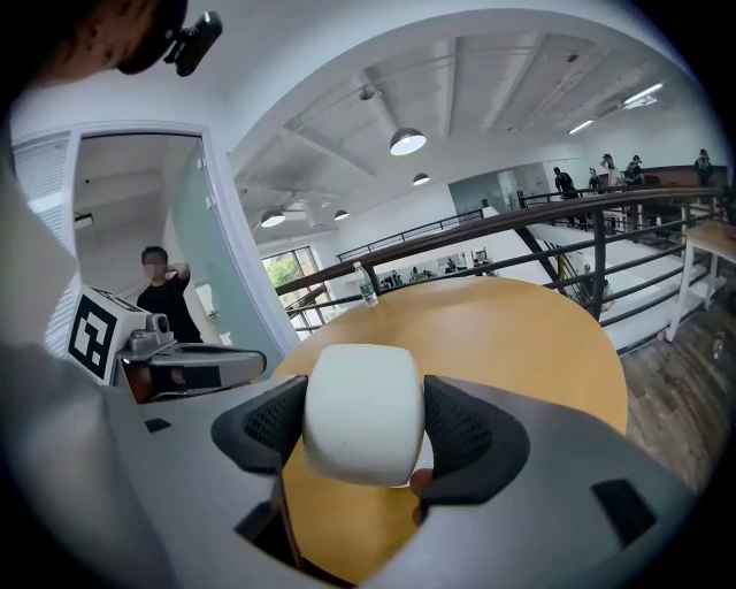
Out of the point at column 283, row 242 and the point at column 309, row 296, the one further from the camera is the point at column 309, row 296.
Straight-line distance, the point at column 399, row 411 to the point at column 309, row 296: 6.34 m.
Along the camera's viewing axis, the point at column 504, row 237 is 3.88 m out.
